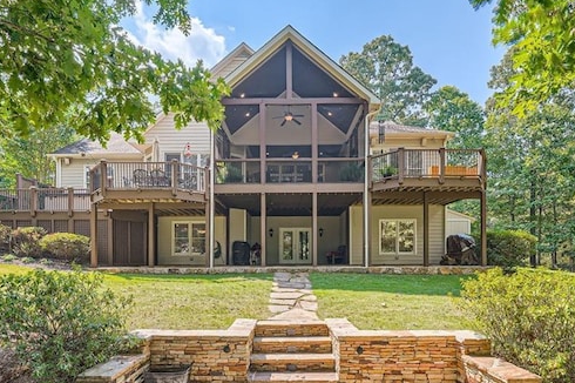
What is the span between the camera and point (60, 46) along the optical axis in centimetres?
320

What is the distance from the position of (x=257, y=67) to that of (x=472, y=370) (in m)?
10.6

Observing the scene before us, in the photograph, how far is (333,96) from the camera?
12858mm

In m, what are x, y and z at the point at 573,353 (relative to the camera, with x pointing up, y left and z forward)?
(-1.74, -3.10, 3.80)

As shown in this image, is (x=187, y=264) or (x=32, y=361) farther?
(x=187, y=264)

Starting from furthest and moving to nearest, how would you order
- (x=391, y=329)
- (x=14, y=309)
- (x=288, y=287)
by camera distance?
(x=288, y=287), (x=391, y=329), (x=14, y=309)

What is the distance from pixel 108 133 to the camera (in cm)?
435

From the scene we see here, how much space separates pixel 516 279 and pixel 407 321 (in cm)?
178

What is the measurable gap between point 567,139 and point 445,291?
577 inches

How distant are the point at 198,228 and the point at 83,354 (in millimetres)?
11615

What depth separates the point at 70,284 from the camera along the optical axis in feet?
14.3

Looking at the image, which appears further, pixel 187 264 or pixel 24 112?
pixel 187 264

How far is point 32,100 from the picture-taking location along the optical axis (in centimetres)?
348

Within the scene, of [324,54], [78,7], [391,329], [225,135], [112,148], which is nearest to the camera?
[78,7]

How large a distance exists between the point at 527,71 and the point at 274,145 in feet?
40.3

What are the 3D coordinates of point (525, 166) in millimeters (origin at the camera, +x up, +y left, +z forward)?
(1318, -12304, 17916)

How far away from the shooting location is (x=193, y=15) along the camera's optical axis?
558 cm

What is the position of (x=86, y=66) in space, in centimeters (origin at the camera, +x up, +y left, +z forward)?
(121, 195, 337)

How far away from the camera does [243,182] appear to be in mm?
12850

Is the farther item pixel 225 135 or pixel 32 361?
pixel 225 135

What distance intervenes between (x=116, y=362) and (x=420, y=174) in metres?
10.1

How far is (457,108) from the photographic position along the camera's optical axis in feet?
92.4

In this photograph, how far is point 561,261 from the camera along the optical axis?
23.9 meters
